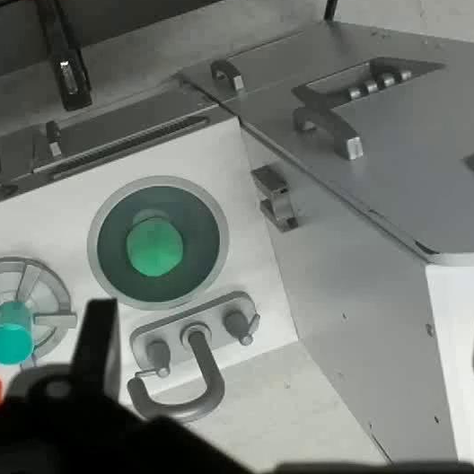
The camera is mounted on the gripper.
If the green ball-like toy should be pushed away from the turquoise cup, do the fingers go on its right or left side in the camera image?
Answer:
Left.
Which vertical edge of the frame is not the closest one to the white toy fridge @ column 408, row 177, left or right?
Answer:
Left.
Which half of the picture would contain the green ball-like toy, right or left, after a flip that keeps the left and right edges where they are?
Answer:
Left.
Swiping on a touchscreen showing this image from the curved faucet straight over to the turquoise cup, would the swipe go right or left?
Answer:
Left.
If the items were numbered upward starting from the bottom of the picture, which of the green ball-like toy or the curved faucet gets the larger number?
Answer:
The green ball-like toy.
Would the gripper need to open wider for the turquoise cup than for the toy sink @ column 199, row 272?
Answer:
No.
